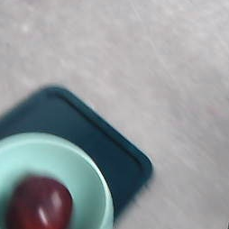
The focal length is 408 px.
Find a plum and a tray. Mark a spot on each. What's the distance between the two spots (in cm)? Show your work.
Plum: at (40, 212), depth ≈ 35.1 cm
Tray: at (107, 144), depth ≈ 46.2 cm
Offset across the image ≈ 8.1 cm
Depth offset = 46.2 - 35.1 = 11.1 cm
Total distance = √(offset across the image² + depth offset²) = √(8.1² + 11.1²) = 13.7 cm
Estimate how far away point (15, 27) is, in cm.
53.0
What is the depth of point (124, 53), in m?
0.559
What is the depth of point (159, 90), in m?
0.538
